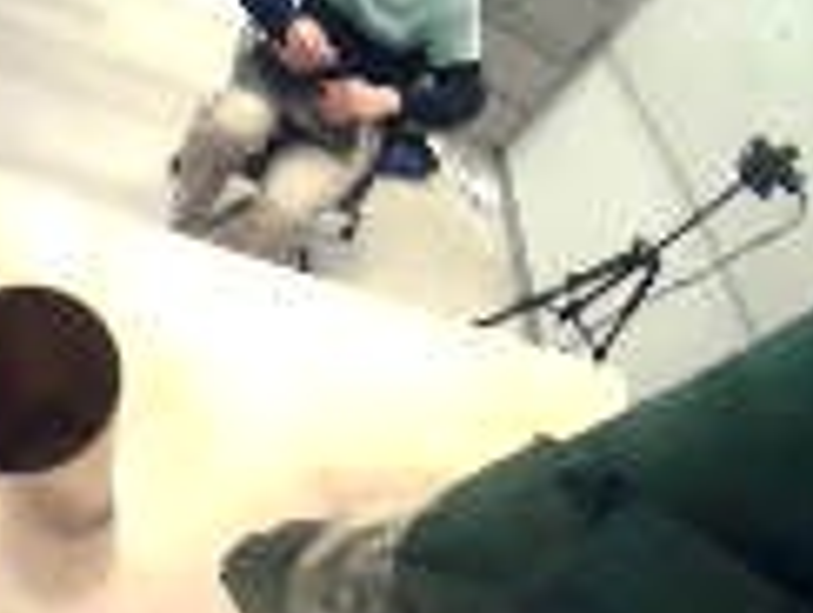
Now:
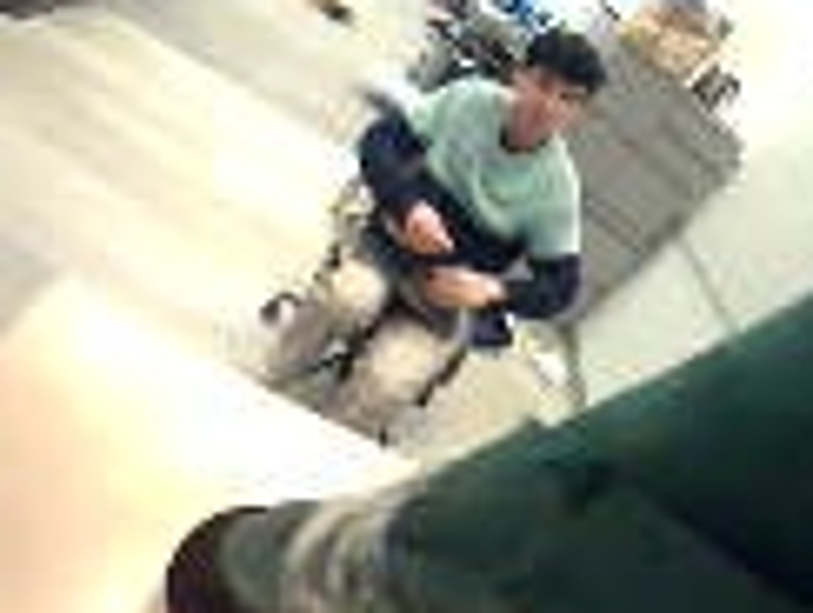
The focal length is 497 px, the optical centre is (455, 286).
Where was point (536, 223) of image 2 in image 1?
[432, 28]
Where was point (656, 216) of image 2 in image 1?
[581, 29]
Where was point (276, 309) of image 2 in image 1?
[179, 161]
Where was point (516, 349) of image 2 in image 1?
[446, 177]
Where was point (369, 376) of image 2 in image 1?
[271, 207]
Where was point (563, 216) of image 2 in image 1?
[459, 18]
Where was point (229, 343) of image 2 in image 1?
[142, 205]
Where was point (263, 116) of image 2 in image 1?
out of view
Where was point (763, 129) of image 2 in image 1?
out of view
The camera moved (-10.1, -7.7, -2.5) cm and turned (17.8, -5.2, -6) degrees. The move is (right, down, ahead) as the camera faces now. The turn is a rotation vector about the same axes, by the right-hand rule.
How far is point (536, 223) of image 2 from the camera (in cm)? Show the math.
In image 1: (432, 28)
Lens distortion: too large to triangulate
Depth ≈ 122.2 cm
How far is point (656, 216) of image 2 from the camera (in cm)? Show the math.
In image 1: (581, 29)
Lens distortion: too large to triangulate
Depth ≈ 225.5 cm
